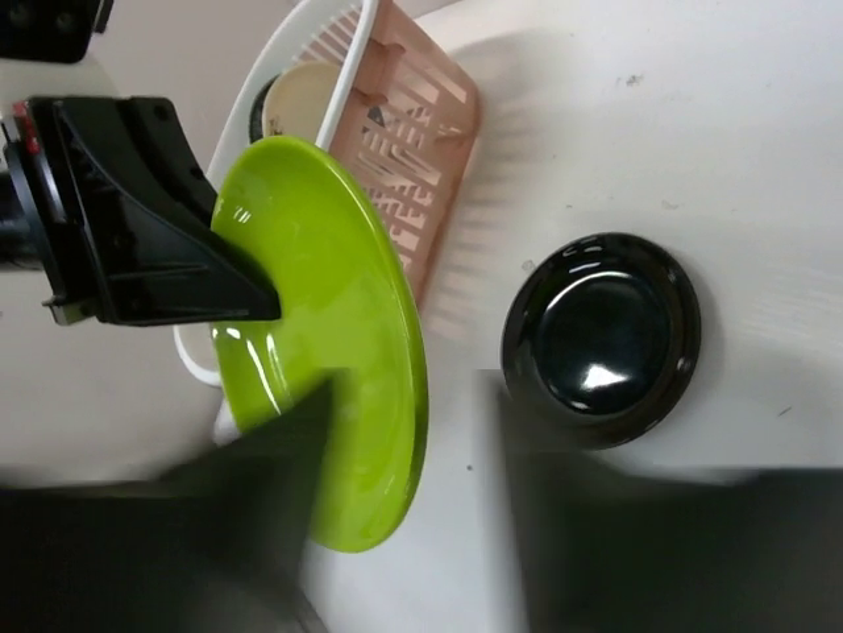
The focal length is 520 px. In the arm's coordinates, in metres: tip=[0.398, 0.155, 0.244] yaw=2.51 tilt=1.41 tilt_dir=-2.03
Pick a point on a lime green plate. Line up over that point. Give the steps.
Lime green plate: at (291, 207)
Spot straight below the gripper: (412, 379)
Error right in the image ≈ -0.043 m
Error up in the image ≈ 0.073 m
Image right, in the arm's axes = (cos(yaw), sin(yaw)) = (cos(2.51), sin(2.51)) = (-0.807, 0.590)
Image up, in the arm's axes = (-sin(yaw), cos(yaw)) = (-0.590, -0.807)
Move = error right × image right + error up × image up = -0.043 × (-0.807, 0.590) + 0.073 × (-0.590, -0.807) = (-0.008, -0.084) m
New position = tip + move = (0.398, 0.155) + (-0.008, -0.084) = (0.390, 0.071) m
Distance to move = √((-0.008)² + (-0.084)²) = 0.084 m
Lined up before the move (within 0.02 m)? 0.084 ≥ 0.02, so no
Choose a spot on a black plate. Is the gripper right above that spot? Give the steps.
Black plate: at (601, 335)
Spot straight below the gripper: (412, 379)
Error right in the image ≈ -0.050 m (measured in the arm's xy plane; from this camera angle, the point appears right of the landing spot)
Error up in the image ≈ 0.096 m
Image right, in the arm's axes = (cos(yaw), sin(yaw)) = (cos(2.51), sin(2.51)) = (-0.807, 0.590)
Image up, in the arm's axes = (-sin(yaw), cos(yaw)) = (-0.590, -0.807)
Move = error right × image right + error up × image up = -0.050 × (-0.807, 0.590) + 0.096 × (-0.590, -0.807) = (-0.016, -0.107) m
New position = tip + move = (0.398, 0.155) + (-0.016, -0.107) = (0.382, 0.048) m
Distance to move = √((-0.016)² + (-0.107)²) = 0.108 m
Lined up (within 0.02 m)? 0.108 ≥ 0.02, so no
